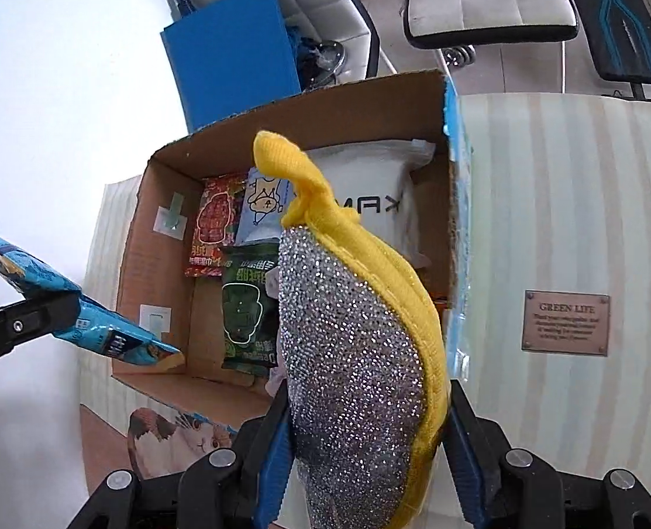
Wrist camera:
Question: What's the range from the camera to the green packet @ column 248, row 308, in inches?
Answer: The range from the camera to the green packet @ column 248, row 308 is 11.9 inches.

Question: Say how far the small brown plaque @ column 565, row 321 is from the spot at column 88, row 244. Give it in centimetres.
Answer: The 3D distance between the small brown plaque @ column 565, row 321 and the spot at column 88, row 244 comes to 76.4 centimetres.

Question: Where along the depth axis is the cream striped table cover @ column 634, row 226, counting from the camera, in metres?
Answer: Seen from the camera, the cream striped table cover @ column 634, row 226 lies at a depth of 0.197 metres.

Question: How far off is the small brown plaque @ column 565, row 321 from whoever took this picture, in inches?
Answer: The depth of the small brown plaque @ column 565, row 321 is 8.5 inches.

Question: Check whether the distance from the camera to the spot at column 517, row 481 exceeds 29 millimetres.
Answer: yep

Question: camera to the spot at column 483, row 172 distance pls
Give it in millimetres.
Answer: The range from the camera to the spot at column 483, row 172 is 269 millimetres.

